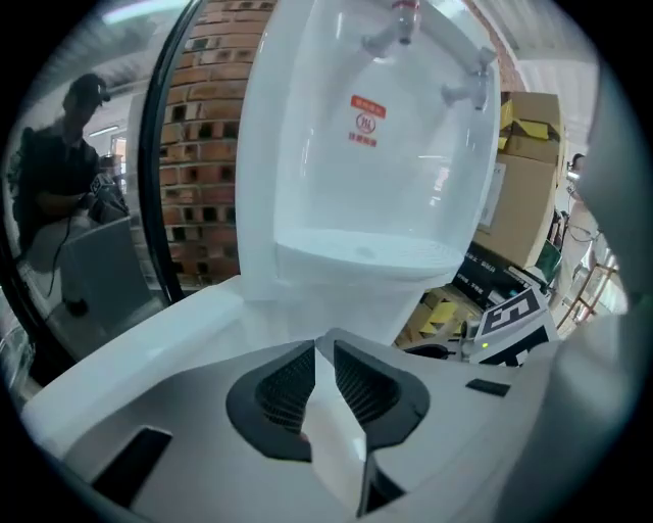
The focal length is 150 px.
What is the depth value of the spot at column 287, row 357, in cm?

Estimated at 8cm.

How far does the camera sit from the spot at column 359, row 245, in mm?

121mm, roughly.

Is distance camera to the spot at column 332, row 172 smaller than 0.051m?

Nope

